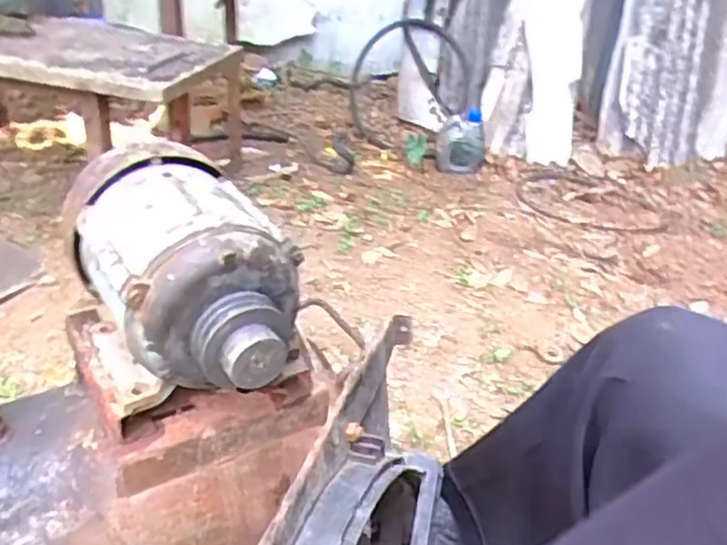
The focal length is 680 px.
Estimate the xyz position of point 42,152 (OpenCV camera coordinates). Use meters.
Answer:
(-0.755, -0.282, 1.607)

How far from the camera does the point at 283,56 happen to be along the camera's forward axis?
207.3cm

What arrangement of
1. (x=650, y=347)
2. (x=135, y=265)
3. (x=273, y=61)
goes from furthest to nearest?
(x=273, y=61) → (x=135, y=265) → (x=650, y=347)

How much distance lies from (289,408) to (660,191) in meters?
1.424

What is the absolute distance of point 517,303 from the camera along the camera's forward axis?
1.373 m

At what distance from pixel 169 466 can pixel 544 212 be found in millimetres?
1279

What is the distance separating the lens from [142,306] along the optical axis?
1.697 feet

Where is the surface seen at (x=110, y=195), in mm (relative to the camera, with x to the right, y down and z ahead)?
(-218, -66, 589)

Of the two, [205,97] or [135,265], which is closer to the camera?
[135,265]

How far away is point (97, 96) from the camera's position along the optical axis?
1.080m

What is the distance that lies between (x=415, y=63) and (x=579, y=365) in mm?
1605

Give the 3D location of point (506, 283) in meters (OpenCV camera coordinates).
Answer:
(0.294, 0.023, 1.408)

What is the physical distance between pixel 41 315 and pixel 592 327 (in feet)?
3.289

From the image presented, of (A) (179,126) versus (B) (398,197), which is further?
(B) (398,197)

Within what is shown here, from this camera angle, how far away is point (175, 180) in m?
0.589

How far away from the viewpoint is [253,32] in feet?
7.298

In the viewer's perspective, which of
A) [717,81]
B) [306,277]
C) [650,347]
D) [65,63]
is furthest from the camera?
[717,81]

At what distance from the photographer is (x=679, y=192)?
175.8cm

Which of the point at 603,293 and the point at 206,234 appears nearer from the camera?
the point at 206,234

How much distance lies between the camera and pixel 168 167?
60.3 cm

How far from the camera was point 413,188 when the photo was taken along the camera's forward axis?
1727mm

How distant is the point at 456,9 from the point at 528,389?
1178 millimetres

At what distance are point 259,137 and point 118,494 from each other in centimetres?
132.1
